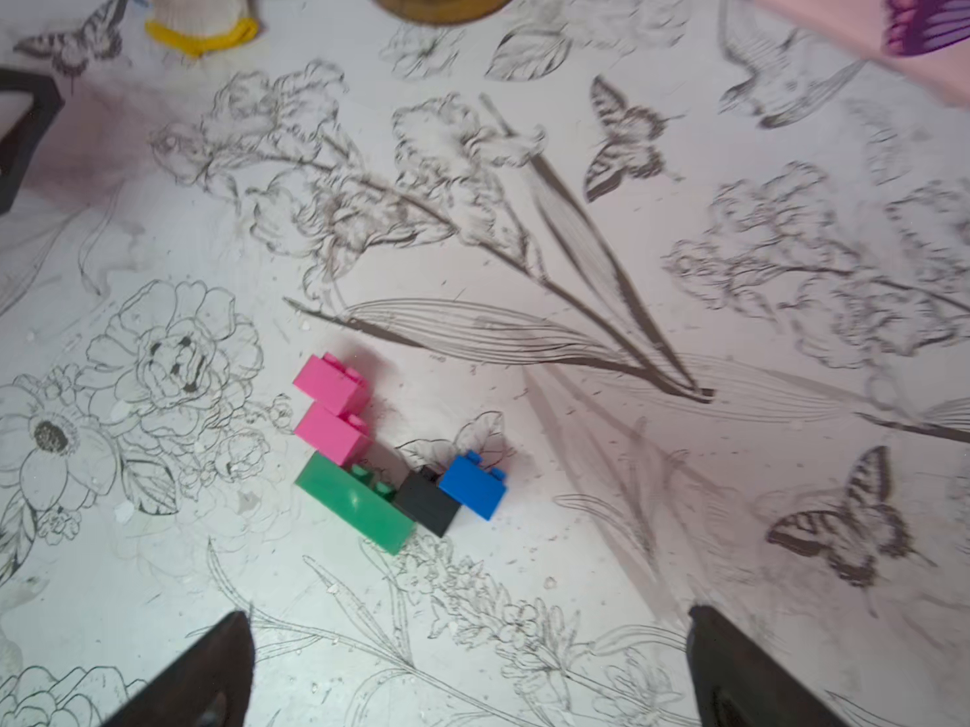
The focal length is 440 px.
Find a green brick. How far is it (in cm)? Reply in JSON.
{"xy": [343, 488], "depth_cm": 23.1}
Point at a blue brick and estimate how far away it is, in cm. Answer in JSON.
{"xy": [474, 485], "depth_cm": 23.1}
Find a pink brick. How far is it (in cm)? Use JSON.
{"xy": [333, 384], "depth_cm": 24.0}
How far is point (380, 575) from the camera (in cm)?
25.0
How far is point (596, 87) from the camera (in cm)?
32.3
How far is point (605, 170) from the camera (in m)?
0.307
